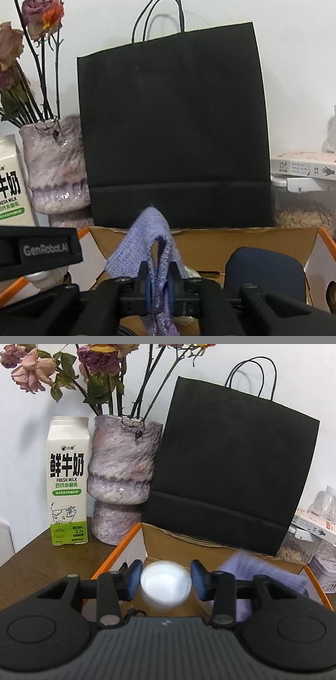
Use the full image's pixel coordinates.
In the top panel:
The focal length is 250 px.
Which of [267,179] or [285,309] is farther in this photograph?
[267,179]

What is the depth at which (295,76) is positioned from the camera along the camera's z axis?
37.4 cm

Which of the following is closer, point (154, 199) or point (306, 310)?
point (306, 310)

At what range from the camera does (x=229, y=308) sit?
7.0cm

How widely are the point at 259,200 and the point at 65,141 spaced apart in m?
0.285

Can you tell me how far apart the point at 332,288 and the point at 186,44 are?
0.323m

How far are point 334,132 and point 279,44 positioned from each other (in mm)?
172

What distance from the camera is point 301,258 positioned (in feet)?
0.931

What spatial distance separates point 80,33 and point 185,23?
0.662 ft

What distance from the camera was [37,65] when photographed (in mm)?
304

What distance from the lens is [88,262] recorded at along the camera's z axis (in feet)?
1.076

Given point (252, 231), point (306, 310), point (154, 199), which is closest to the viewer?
point (306, 310)

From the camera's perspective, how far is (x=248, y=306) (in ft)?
0.236

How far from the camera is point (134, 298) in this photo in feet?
0.279

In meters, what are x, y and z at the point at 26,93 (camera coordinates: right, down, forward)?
(-0.215, -0.124, 0.341)

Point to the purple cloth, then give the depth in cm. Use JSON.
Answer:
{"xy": [153, 244], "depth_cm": 12.4}

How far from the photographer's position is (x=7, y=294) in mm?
195

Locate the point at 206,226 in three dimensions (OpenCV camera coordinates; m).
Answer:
(0.052, 0.077, 0.330)
